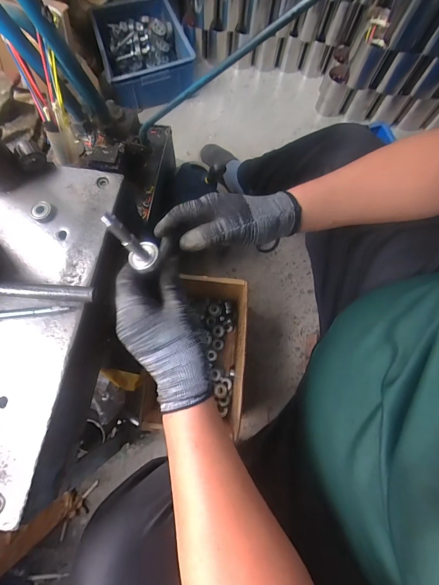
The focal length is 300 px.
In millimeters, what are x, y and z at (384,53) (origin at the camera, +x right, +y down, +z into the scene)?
(460, -674, 814)

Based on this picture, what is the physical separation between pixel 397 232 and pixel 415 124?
0.842 m

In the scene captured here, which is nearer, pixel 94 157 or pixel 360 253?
pixel 360 253

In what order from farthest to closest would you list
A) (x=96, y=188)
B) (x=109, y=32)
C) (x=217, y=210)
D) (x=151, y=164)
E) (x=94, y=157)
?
(x=109, y=32)
(x=151, y=164)
(x=94, y=157)
(x=96, y=188)
(x=217, y=210)

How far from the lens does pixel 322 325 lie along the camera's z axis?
55.5 cm

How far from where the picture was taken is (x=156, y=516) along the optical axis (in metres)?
0.313

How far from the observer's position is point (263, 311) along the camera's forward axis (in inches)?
33.48

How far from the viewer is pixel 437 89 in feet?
2.901

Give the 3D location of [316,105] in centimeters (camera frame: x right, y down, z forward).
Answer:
(33.7, -65.7, 101.7)

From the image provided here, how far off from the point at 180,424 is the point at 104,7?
4.343 feet

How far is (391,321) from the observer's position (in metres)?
0.351

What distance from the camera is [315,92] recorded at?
1.032m

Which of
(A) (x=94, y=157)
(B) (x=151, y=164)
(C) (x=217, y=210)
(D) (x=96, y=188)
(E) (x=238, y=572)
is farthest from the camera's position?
(B) (x=151, y=164)

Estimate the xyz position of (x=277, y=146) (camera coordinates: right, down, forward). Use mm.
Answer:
(202, -521, 1032)

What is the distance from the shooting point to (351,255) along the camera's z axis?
0.461 meters

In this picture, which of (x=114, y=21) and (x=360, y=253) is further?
(x=114, y=21)

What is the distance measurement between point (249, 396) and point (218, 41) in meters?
1.164

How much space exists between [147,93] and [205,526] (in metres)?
1.108

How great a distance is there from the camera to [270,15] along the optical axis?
0.983m

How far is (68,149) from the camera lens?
490mm

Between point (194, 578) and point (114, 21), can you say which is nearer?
point (194, 578)

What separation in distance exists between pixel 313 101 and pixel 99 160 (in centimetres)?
84.5

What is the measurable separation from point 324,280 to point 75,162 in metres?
0.500
